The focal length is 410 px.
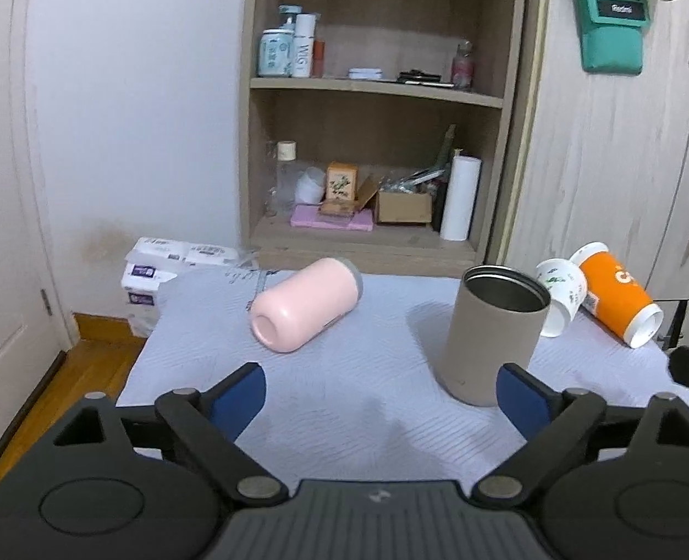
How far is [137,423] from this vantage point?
0.283 ft

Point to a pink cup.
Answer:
(307, 303)

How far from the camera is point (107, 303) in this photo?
52.17 inches

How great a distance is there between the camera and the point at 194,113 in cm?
101.8

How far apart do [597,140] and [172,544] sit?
79.8cm

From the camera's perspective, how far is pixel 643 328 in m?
0.392

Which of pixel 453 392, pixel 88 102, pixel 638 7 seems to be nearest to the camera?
pixel 453 392

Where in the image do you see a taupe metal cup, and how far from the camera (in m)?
(495, 335), 0.290 m

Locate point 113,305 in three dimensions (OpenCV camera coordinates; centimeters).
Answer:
(-84.9, 9.4, 132.9)

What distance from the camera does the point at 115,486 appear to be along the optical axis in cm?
5.6

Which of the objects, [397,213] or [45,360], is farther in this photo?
[45,360]

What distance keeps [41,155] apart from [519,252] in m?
1.440

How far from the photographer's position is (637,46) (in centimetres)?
49.2

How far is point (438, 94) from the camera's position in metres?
0.664

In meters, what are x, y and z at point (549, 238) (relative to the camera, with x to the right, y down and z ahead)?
(0.388, -0.079, 0.711)

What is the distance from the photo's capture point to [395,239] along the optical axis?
0.845 meters

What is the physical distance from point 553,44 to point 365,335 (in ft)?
1.871

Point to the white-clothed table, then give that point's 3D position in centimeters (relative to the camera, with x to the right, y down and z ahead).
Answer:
[350, 417], at (0.4, 10.9, 31.4)

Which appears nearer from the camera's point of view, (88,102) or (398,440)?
(398,440)

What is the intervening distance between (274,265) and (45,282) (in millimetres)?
1018
